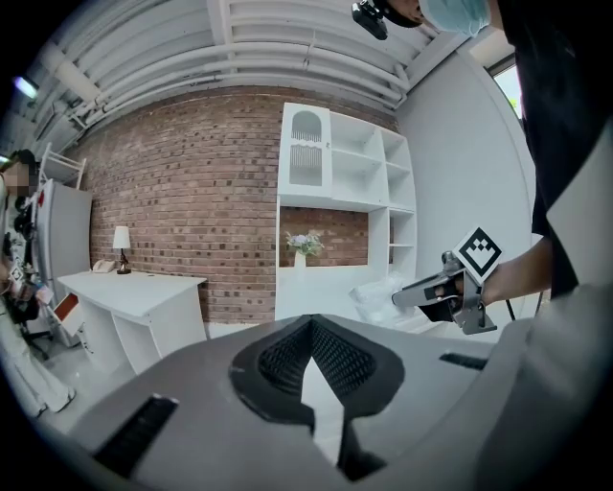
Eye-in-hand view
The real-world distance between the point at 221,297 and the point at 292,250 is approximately 0.653 m.
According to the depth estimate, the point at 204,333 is 0.822 m from the camera.
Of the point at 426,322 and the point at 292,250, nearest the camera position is the point at 426,322.
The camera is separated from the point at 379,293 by 0.249 m.
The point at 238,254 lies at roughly 0.982 m from the camera.
